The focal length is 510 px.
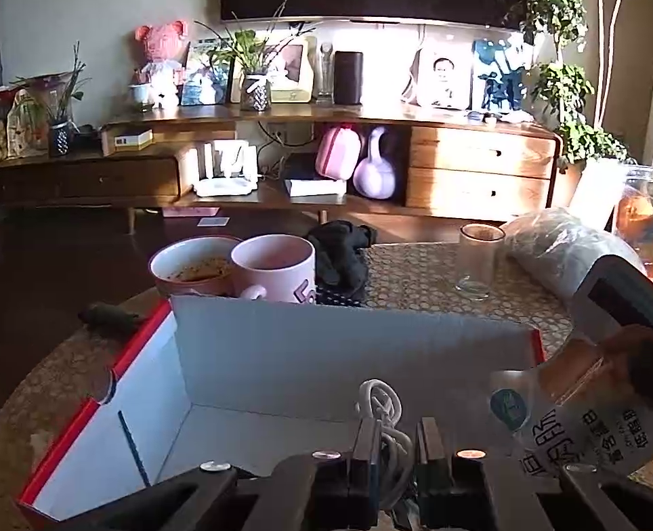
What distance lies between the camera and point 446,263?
675 millimetres

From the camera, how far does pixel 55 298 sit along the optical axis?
1.621 meters

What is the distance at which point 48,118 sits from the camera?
6.357ft

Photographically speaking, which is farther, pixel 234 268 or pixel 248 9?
pixel 248 9

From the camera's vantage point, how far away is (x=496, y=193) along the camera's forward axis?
1706 millimetres

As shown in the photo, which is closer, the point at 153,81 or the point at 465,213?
the point at 465,213

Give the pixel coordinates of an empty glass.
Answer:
(479, 257)

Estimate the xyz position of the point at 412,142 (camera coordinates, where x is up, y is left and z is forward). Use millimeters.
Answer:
(422, -285, 1684)

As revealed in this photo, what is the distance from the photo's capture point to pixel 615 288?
0.156 m

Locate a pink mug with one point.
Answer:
(272, 263)

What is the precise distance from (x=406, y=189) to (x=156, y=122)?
99.4cm

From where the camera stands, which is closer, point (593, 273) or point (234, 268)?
point (593, 273)

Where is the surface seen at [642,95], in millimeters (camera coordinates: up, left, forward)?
(680, -1167, 1585)

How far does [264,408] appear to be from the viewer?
1.354ft

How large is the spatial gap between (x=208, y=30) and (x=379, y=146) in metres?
0.872

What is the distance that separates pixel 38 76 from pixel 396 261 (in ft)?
7.207

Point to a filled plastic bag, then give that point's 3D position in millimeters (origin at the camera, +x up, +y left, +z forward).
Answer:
(564,250), at (21, -285, 566)

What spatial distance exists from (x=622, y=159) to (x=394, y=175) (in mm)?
831

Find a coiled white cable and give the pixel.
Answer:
(378, 399)

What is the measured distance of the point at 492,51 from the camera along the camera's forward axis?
1.810 metres

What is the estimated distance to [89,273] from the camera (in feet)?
5.790
